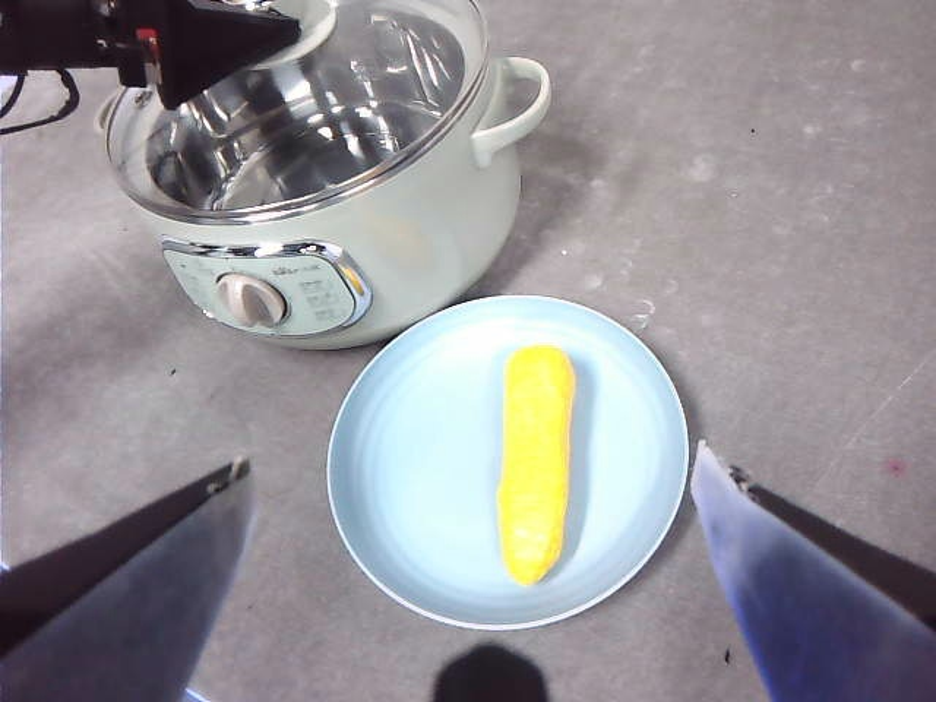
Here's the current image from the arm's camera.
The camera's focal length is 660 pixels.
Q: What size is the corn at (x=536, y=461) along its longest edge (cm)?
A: 12.8 cm
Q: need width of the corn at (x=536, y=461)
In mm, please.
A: 35 mm
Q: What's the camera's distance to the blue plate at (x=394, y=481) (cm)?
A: 37.8 cm
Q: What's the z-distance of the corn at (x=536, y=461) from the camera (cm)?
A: 33.8 cm
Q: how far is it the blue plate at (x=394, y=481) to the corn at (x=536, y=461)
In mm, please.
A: 89 mm
